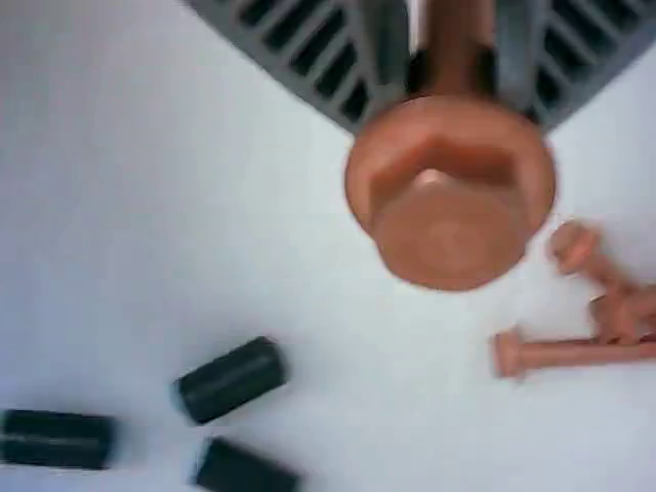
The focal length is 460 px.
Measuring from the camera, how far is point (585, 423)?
28.6 centimetres

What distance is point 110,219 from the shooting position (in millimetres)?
305

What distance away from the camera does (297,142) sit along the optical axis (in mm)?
307

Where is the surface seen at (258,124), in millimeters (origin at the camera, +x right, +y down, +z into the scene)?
(-46, -81, 310)

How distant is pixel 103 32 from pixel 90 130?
0.229 feet

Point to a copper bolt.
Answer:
[452,195]

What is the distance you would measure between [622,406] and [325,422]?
0.185m

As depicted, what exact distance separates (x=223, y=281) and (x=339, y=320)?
79 mm

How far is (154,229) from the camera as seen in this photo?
30.2 cm

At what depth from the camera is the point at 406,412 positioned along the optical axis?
0.293m

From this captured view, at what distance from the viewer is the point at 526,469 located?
11.14 inches

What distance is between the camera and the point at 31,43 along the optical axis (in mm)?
319

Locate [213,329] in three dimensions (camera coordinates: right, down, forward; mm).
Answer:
(-72, 53, 295)

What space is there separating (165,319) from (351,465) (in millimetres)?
149

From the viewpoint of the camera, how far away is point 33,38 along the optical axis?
31.9 centimetres
